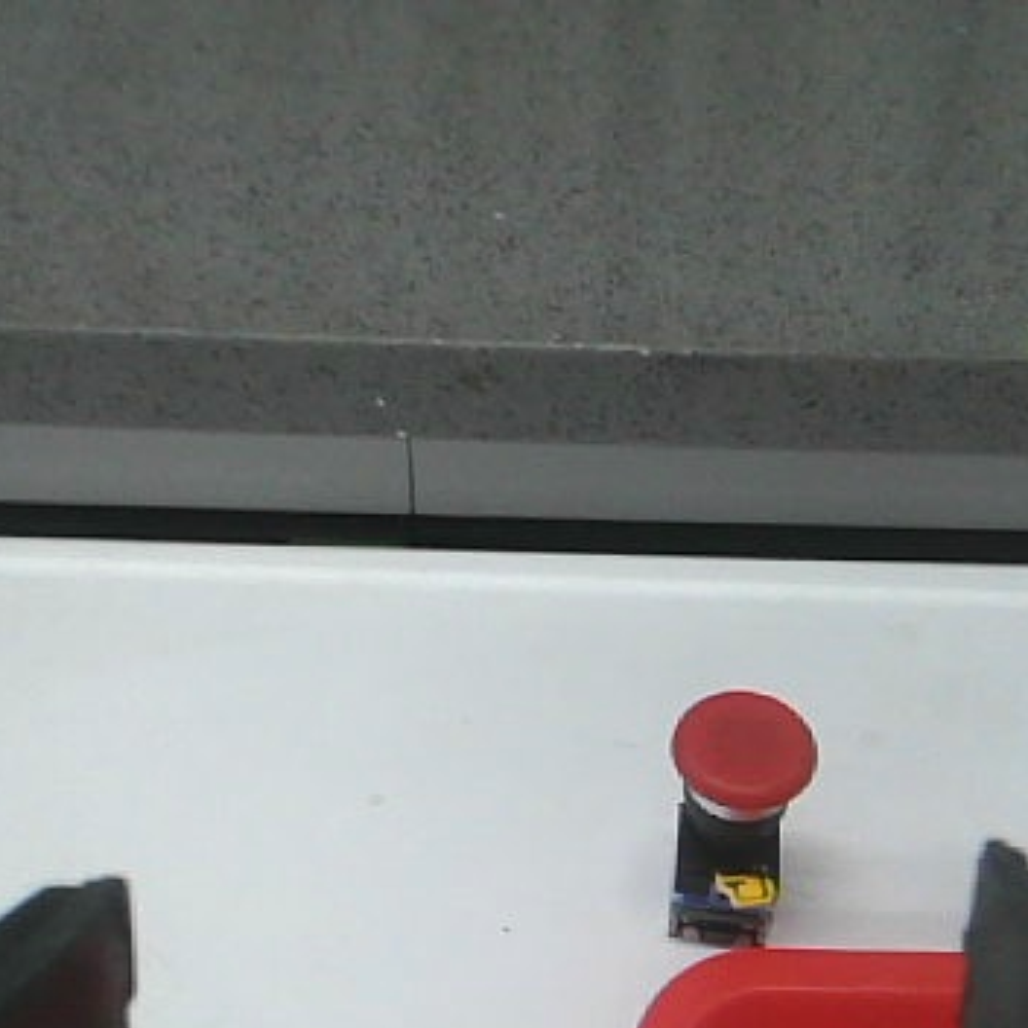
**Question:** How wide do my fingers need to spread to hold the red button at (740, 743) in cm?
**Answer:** 3.8 centimetres

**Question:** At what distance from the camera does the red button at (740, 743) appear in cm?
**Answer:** 37.9 centimetres

